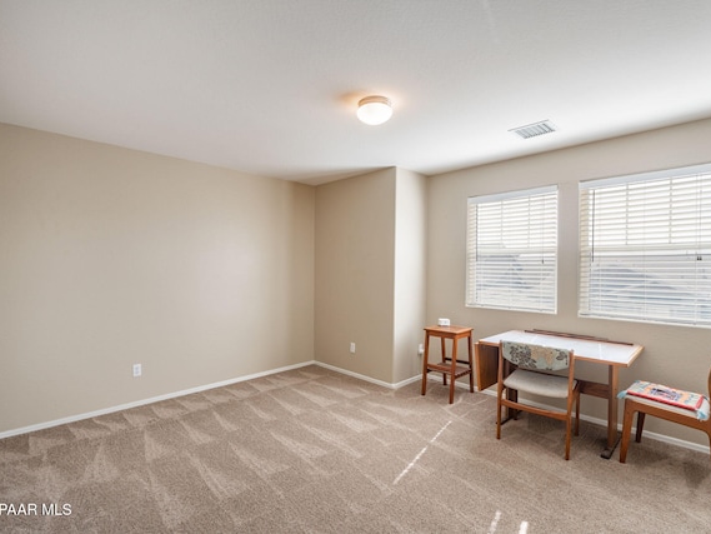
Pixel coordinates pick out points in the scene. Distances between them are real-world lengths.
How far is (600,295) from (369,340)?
91.5 inches

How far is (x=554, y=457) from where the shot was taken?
9.04ft

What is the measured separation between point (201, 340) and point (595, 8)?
13.4 feet

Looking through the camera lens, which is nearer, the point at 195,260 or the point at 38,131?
the point at 38,131

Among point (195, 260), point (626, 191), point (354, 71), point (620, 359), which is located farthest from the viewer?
point (195, 260)

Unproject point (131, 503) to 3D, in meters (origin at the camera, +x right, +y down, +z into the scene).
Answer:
(-1.27, 1.34, 2.15)

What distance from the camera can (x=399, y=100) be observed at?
2.55 metres

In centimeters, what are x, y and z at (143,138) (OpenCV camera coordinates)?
(-183, -111, 325)

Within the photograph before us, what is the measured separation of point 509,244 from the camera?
158 inches

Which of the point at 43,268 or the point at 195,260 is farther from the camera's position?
the point at 195,260

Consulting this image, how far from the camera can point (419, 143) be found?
11.2 ft

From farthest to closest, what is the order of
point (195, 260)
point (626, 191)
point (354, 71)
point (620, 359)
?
point (195, 260) > point (626, 191) > point (620, 359) > point (354, 71)

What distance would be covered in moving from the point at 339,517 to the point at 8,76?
315 cm

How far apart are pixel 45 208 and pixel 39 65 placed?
142cm

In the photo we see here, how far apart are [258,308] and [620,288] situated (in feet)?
12.1

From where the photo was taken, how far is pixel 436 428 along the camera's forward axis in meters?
3.22

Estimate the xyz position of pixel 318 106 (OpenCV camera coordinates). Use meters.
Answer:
(-0.26, -1.10, 2.63)

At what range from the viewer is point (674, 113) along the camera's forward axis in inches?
110

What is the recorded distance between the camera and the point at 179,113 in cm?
274

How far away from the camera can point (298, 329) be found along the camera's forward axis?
198 inches

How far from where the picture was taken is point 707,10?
1685 millimetres

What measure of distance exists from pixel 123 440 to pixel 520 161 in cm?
428

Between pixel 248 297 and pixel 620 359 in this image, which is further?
pixel 248 297
